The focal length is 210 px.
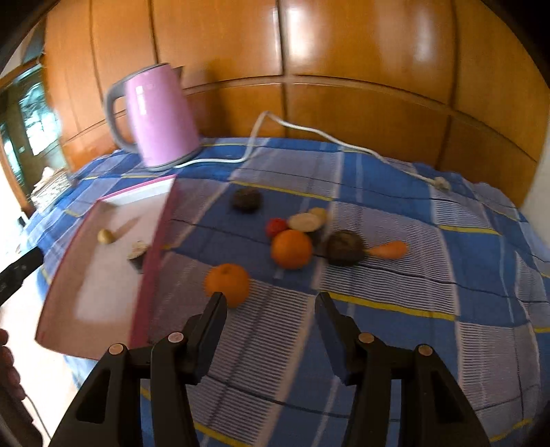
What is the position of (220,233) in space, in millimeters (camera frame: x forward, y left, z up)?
(263, 63, 8)

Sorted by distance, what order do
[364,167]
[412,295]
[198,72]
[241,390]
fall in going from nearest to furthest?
[241,390] < [412,295] < [364,167] < [198,72]

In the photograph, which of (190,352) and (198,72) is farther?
(198,72)

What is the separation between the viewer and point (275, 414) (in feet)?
0.392

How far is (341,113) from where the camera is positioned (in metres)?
0.398

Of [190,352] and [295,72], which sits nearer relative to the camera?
[190,352]

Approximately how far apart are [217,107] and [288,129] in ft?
0.681

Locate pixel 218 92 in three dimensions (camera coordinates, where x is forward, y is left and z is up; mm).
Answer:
(445, 135, 388)

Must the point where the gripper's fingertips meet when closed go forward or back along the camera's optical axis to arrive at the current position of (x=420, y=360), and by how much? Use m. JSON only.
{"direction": "back", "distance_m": 0.076}

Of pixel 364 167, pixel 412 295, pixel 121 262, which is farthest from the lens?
pixel 364 167

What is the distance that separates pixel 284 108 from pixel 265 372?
0.516m

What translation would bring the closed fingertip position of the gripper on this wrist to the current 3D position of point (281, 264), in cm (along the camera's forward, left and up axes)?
(8.0, -1.0, 1.2)

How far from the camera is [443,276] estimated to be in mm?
194

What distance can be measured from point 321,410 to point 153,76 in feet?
1.830

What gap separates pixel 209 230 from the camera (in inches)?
10.49

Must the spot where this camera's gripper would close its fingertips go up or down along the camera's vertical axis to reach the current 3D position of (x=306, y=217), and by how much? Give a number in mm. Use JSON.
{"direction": "up", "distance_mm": 63}

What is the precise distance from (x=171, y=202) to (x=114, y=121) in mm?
292

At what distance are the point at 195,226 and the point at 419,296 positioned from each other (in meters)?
0.290

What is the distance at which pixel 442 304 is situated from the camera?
0.170m

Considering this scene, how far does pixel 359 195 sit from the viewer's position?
30.7 cm

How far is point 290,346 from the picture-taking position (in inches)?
6.37

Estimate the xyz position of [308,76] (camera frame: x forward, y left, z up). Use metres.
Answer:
(0.366, -0.085, 0.366)

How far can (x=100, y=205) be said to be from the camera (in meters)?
0.317

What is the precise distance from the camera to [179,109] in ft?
1.172

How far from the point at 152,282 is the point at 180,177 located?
0.819ft

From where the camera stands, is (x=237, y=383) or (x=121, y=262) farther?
(x=121, y=262)

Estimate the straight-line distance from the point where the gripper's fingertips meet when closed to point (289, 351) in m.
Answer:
0.065
